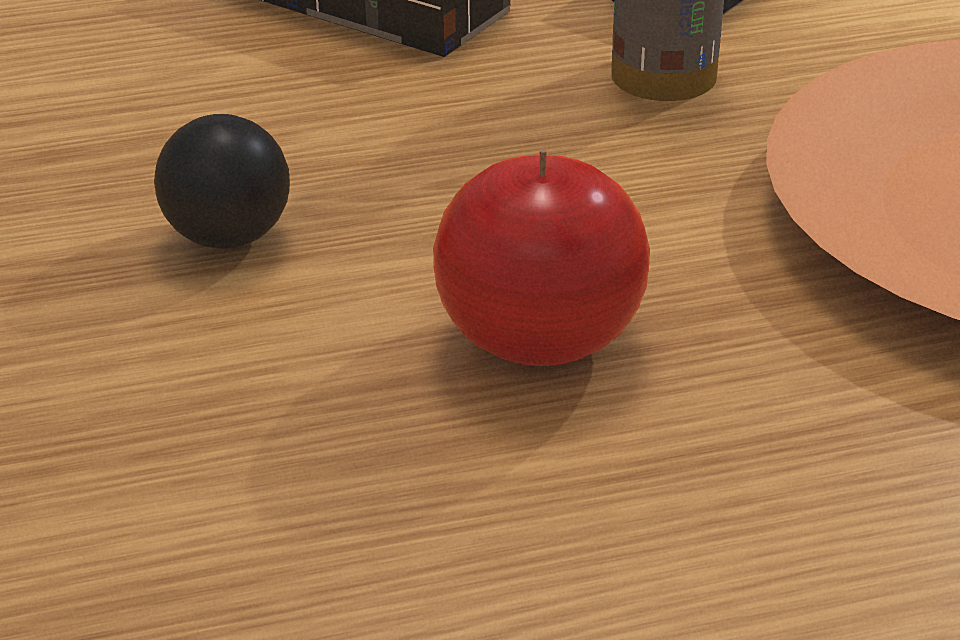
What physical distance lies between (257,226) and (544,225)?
14.8 centimetres

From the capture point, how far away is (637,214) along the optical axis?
1.997 feet

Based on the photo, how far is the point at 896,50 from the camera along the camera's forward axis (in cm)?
78.6

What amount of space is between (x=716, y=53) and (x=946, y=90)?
0.111m

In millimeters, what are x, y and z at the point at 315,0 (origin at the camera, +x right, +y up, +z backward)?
(-88, 170, -864)

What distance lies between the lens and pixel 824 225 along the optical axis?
0.672 metres

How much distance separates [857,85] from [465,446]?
0.299 meters

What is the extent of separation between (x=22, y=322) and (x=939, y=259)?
0.379m

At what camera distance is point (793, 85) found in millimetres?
807

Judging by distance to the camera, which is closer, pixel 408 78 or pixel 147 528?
pixel 147 528

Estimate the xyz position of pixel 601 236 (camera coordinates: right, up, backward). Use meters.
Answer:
(0.044, 0.030, -0.585)

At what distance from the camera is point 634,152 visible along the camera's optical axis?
75.7 centimetres

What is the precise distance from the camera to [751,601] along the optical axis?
1.737ft

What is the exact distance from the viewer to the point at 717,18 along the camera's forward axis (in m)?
0.782

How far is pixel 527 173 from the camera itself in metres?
0.598

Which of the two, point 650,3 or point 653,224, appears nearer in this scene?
point 653,224

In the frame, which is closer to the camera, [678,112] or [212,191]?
[212,191]

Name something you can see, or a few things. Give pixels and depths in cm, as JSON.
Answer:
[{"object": "ball", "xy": [222, 181], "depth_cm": 65.7}]
